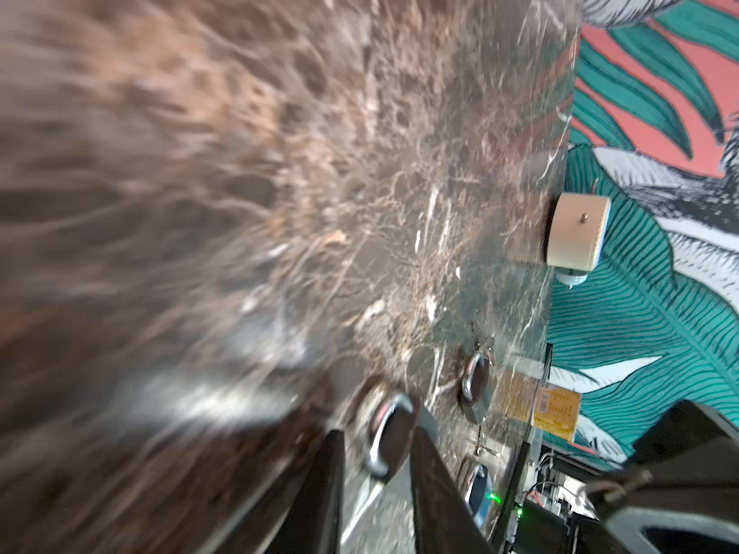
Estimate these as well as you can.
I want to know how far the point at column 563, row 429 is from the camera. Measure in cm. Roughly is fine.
49 cm.

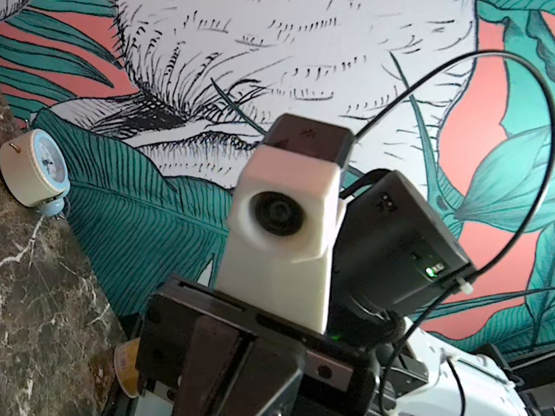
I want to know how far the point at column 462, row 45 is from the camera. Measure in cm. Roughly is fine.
69 cm.

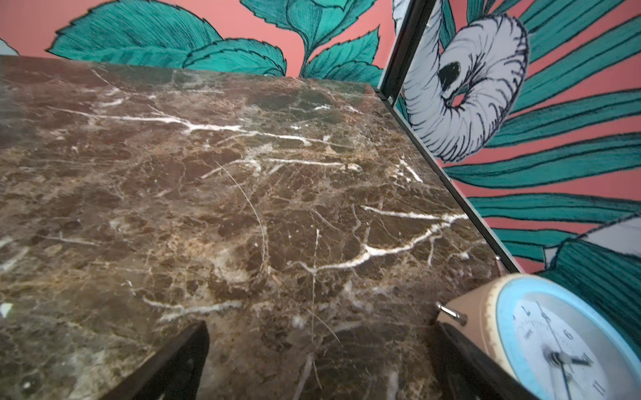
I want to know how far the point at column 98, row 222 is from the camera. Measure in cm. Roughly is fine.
17 cm.

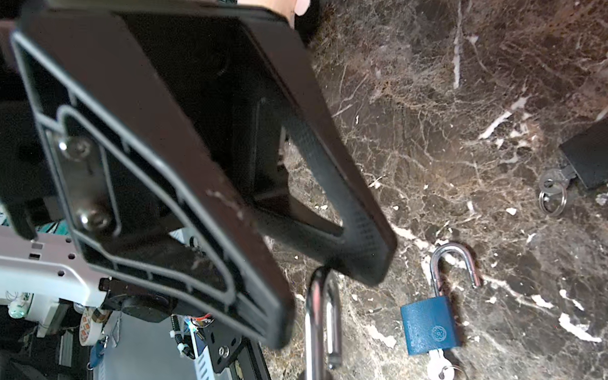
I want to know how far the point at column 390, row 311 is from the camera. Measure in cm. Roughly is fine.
28 cm.

